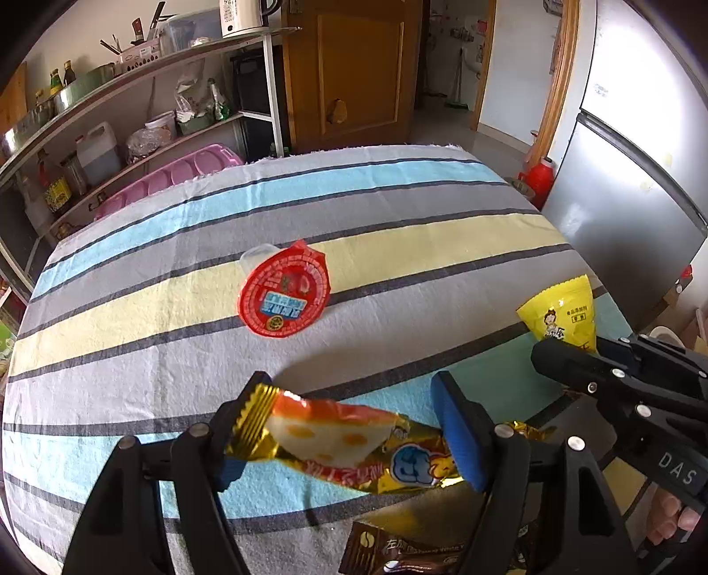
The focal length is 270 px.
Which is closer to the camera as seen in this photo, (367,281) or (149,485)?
(149,485)

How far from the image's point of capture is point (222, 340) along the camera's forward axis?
131 millimetres

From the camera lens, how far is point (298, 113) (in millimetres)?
860

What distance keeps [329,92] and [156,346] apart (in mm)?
1161

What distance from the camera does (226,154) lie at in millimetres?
709

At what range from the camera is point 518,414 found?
10.7 cm

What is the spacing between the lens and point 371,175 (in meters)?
0.23

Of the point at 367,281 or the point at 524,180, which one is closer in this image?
the point at 367,281

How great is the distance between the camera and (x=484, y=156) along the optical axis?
1515 mm

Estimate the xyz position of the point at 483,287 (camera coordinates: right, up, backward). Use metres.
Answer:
(0.082, 0.010, -0.153)

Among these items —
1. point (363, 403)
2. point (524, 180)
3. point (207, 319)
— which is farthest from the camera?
point (524, 180)

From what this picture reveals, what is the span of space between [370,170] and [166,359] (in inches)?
9.01

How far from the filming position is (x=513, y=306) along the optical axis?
0.14 meters

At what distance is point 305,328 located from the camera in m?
0.14

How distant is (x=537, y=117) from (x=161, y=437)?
8.418 feet

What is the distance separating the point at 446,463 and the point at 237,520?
0.09 m

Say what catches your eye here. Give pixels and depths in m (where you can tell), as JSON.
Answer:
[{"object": "brown packet", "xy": [401, 555]}, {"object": "striped bench", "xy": [398, 212], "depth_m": 0.196}, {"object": "gold snack wrapper", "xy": [344, 442], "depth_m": 0.086}]

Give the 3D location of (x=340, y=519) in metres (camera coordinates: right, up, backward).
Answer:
(-0.004, -0.085, -0.083)
